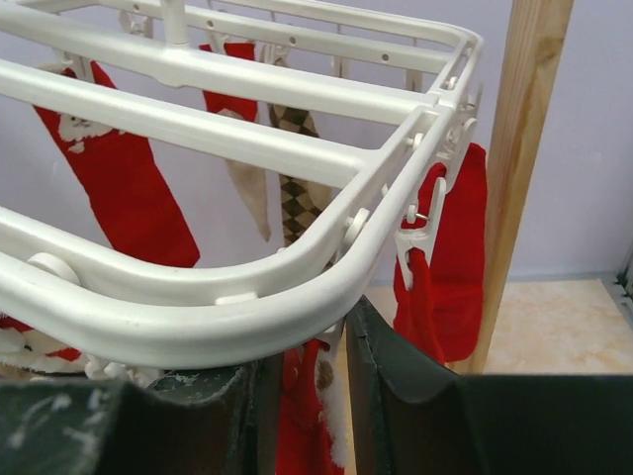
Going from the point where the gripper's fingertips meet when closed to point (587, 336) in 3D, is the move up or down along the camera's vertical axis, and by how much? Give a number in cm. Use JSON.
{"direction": "down", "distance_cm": 12.4}

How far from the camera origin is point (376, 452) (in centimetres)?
7.3

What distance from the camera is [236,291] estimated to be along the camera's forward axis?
95mm

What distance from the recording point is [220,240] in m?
0.722

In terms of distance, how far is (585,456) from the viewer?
29mm

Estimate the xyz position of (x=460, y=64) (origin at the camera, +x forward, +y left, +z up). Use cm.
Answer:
(23.9, -8.2, 9.8)

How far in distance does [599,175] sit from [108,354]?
0.712 m

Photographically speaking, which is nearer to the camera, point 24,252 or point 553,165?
point 24,252

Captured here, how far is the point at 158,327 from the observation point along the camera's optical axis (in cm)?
8.4

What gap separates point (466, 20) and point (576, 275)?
0.469 metres

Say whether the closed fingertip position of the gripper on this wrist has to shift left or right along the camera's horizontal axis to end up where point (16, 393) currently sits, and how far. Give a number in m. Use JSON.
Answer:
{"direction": "left", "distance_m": 0.024}

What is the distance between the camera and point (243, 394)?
0.233 ft

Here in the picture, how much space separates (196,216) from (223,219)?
1.71 inches

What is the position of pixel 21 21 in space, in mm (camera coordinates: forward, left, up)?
(251, 170, 125)

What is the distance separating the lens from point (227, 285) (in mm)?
95

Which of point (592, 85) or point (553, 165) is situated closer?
point (592, 85)

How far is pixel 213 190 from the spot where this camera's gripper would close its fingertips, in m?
0.547

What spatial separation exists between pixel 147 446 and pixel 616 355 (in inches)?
27.95

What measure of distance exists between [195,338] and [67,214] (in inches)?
30.44

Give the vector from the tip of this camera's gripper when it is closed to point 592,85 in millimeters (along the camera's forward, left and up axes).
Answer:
(393, -360, 220)

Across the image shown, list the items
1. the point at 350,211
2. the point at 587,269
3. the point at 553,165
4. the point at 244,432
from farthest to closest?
the point at 587,269, the point at 553,165, the point at 350,211, the point at 244,432

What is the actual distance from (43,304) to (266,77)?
0.476ft

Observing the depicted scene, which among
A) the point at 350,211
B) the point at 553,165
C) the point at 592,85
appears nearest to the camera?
the point at 350,211

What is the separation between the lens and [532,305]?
66.9 centimetres

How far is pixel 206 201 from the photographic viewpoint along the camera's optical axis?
2.221 feet

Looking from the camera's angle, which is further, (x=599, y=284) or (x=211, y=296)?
(x=599, y=284)

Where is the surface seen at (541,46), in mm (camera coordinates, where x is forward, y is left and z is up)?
(234, -126, 107)
